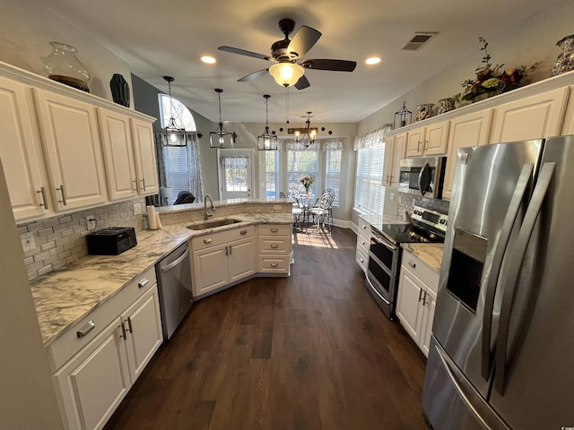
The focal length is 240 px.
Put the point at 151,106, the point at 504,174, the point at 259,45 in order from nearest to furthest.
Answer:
1. the point at 504,174
2. the point at 259,45
3. the point at 151,106

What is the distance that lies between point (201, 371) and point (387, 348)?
5.47ft

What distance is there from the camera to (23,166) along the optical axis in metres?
1.28

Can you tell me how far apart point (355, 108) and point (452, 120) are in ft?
9.56

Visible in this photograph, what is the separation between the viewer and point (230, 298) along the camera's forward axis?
9.76 ft

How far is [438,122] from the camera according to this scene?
7.64ft

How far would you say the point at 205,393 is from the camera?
175cm

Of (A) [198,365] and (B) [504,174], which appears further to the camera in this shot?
(A) [198,365]

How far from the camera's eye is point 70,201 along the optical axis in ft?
5.08

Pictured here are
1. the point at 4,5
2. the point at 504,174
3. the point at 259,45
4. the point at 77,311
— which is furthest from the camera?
the point at 259,45

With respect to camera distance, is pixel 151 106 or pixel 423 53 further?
pixel 151 106

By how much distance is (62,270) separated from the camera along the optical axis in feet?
5.66

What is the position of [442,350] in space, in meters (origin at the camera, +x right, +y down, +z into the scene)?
(0.93, 0.81, 1.40)

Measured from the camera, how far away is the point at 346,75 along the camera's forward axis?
3023 millimetres

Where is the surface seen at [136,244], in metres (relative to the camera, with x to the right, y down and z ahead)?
(-1.44, 0.28, 2.25)

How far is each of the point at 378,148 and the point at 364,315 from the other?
3.48m

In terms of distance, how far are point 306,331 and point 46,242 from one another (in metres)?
2.28

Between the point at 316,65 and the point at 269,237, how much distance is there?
2.17 meters

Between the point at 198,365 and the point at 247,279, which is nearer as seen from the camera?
the point at 198,365

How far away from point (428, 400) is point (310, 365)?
870mm

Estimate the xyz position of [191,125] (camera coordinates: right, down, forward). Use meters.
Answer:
(-2.45, -2.29, 6.05)

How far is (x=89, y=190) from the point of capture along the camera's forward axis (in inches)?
67.3

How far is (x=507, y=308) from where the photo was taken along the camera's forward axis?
0.93m
